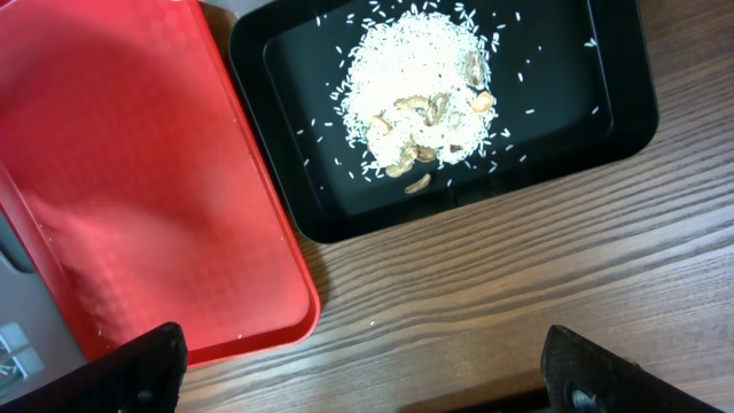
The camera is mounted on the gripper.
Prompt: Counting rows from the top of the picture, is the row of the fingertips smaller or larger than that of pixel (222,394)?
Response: The row number is smaller for the fingertips.

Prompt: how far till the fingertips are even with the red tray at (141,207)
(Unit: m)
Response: Approx. 0.265 m.

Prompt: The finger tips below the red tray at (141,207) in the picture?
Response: Yes.

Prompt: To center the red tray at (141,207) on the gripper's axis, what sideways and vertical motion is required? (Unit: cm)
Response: The gripper should go 22.5 cm left and 8.5 cm down.

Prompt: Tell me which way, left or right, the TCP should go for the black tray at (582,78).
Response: Hmm, right.

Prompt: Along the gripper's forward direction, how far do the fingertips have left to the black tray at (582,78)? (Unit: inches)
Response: Something like 8.7 in.

